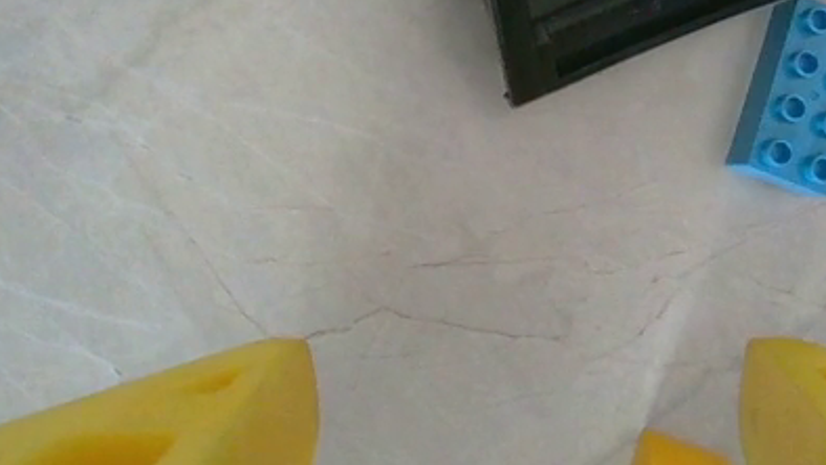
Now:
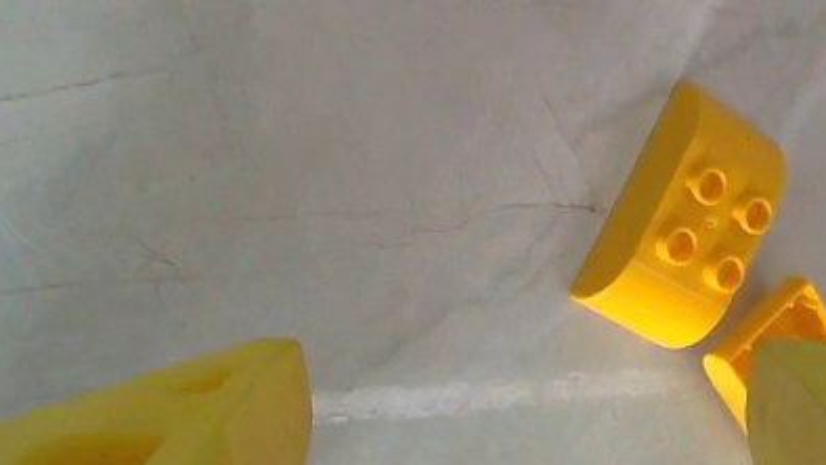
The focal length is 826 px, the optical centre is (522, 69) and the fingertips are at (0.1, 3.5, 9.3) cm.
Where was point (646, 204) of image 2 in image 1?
out of view
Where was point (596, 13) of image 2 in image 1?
[564, 393]
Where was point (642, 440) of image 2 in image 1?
out of view
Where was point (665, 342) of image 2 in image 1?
out of view
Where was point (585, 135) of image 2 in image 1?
out of view
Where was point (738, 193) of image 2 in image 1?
out of view
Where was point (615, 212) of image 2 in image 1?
out of view
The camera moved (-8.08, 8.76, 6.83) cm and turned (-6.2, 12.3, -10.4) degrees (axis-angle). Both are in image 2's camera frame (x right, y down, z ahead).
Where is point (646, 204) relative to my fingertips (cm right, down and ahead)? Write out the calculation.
Same point in image 1: out of view, so can't triangulate
Depth by eye ≈ 20.0 cm
Right of the camera = (x − centre x) × depth / focal length = (646 − 522) × 20.0 / 826 = 3.0 cm
Down from the camera = (y − centre y) × depth / focal length = (204 − 69) × 20.0 / 826 = 3.3 cm
From the fingertips = (right, down, depth) − fingertips = (3.0, 3.3, 20.0) − (0.1, 3.5, 9.3) = (2.9, -0.2, 10.7) cm
Between the fingers? no
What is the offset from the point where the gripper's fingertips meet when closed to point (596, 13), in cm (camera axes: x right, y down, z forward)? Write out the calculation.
Same point in image 1: (564, 393)
Lens distortion: small
Corrected for the turn = (564, 393) rotated by (6.2, -12.3, 10.4) degrees = (337, 285)
Parallax in y = 285 − 13 = 272 px
Pixels from centre = 285 − 69 = 216 px
Depth = (focal length × move down − pixels from centre × move ahead) / parallax = (826 × 8.76 − 216 × 6.83) / 272 = (7235.76 − 1475.28) / 272 = 5760.48 / 272 = 21.2 cm
Right of the camera = (x − centre x) × depth / focal length = (596 − 522) × 21.2 / 826 = 1.9 cm
Down from the camera = (y − centre y) × depth / focal length = (13 − 69) × 21.2 / 826 = -1.4 cm
From the fingertips = (right, down, depth) − fingertips = (1.9, -1.4, 21.2) − (0.1, 3.5, 9.3) = (1.8, -4.9, 11.9) cm
Between the fingers? no
